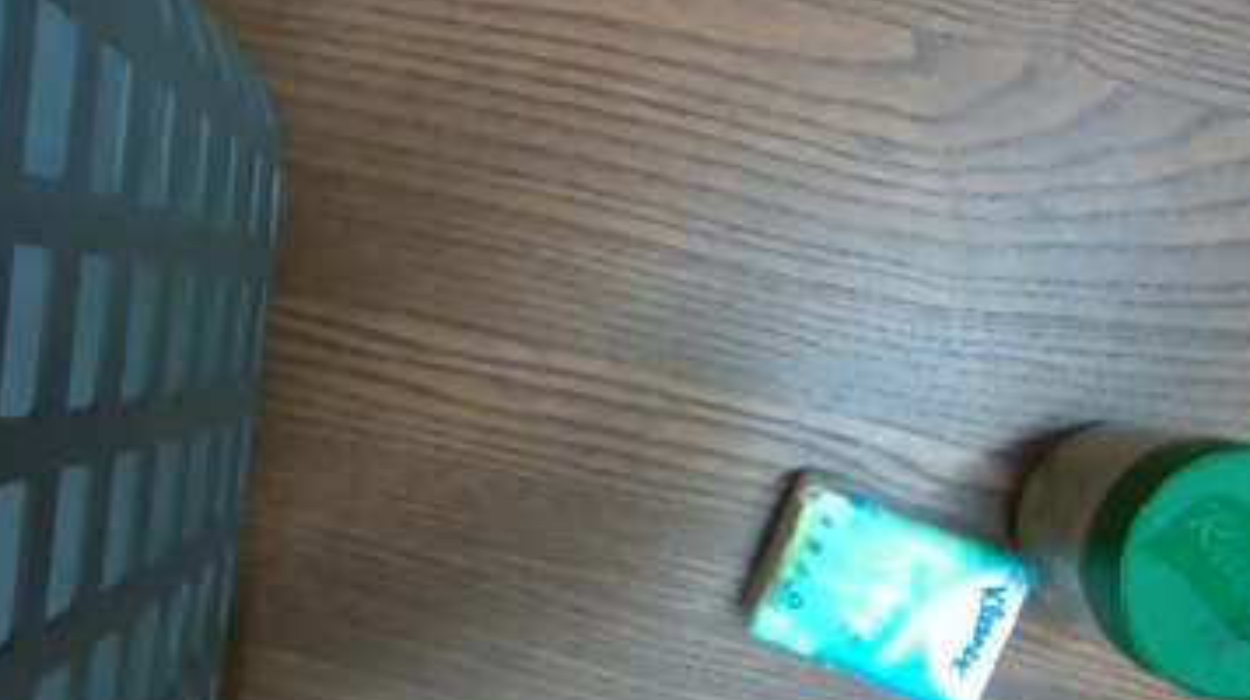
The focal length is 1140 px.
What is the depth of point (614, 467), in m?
0.36
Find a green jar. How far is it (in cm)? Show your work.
Location: (1188, 533)
Opposite edges: (1155, 671), (1231, 442)
Apparent size = sqrt((1231 - 1155)^2 + (671 - 442)^2) = 241 px
Actual size: about 6.0 cm
Distance = focal length * actual size / apparent size = 1140 * 6.0 / 241 = 28.4 cm
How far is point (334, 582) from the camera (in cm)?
36.1
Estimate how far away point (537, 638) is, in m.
0.36
